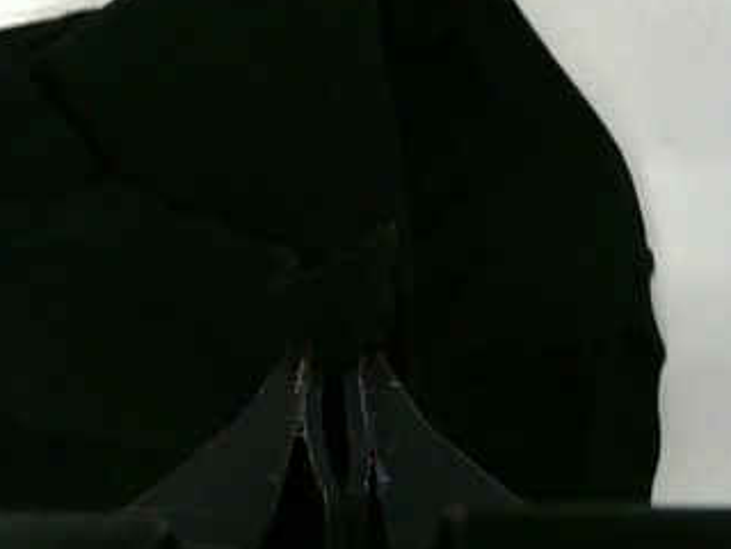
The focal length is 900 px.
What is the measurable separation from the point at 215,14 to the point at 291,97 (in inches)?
1.25

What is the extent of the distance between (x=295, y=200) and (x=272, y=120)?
2.4 cm

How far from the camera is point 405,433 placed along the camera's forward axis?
4.02 inches

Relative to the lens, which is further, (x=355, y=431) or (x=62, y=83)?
(x=62, y=83)

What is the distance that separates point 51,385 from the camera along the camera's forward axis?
0.260 m

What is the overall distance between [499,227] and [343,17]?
76 mm

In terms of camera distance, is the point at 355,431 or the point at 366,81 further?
the point at 366,81

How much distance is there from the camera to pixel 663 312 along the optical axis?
278 mm

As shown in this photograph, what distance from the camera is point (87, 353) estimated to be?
10.28 inches

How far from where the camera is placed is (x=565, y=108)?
26.9 centimetres

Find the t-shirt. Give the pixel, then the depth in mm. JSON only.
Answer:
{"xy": [67, 204], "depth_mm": 260}

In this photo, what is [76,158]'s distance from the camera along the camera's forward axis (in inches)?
10.18

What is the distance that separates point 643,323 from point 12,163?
0.192 m

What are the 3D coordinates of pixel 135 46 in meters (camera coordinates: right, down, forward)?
(-0.066, -0.065, 0.253)

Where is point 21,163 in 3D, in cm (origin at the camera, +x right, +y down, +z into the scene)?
(-10.0, -3.2, 25.8)

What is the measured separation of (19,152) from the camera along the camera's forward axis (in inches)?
10.11

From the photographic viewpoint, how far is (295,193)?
0.257 meters

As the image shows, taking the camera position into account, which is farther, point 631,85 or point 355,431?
point 631,85
